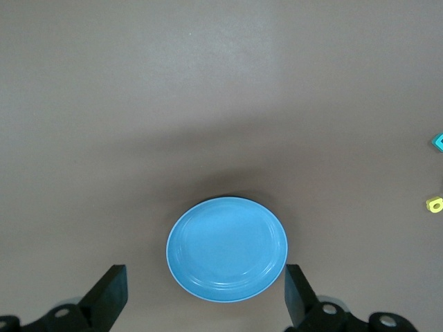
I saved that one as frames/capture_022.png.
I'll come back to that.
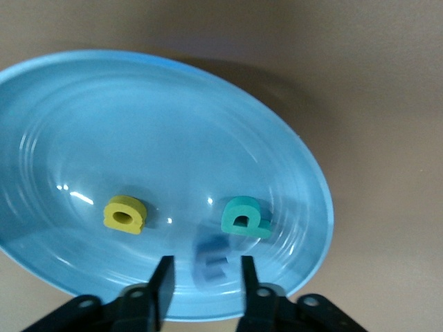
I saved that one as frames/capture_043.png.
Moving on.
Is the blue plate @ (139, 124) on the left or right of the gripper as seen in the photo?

left

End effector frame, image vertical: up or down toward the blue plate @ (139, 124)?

up

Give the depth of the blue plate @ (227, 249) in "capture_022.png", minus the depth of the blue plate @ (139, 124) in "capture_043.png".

32.3 centimeters

